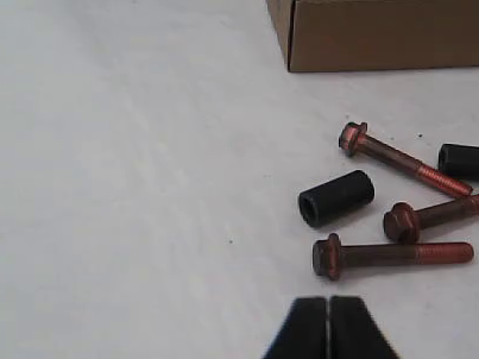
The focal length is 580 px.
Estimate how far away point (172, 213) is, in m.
0.273
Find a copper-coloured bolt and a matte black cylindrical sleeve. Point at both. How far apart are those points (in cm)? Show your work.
Copper-coloured bolt: pixel (355, 140), depth: about 30.6 cm
Matte black cylindrical sleeve: pixel (347, 194), depth: about 27.4 cm
Offset in the image plane: about 2.8 cm
Depth offset = 30.6 - 27.4 = 3.2 cm
Total distance = sqrt(offset in the image plane^2 + depth offset^2) = sqrt(2.8^2 + 3.2^2) = 4.3 cm
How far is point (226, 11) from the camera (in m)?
0.410
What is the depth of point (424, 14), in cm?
35.2
